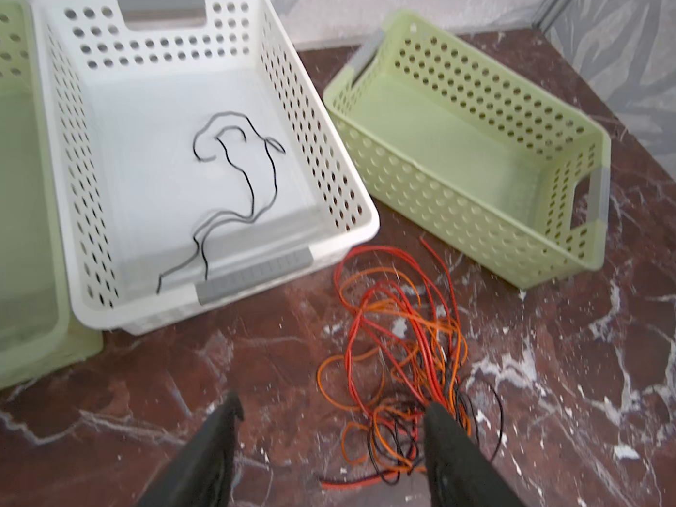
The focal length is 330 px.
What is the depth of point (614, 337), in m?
0.367
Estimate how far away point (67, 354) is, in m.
0.223
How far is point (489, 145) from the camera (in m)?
0.451
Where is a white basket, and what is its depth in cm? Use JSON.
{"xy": [135, 88], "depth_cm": 35.8}
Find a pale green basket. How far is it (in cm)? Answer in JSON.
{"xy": [471, 151], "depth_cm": 43.9}
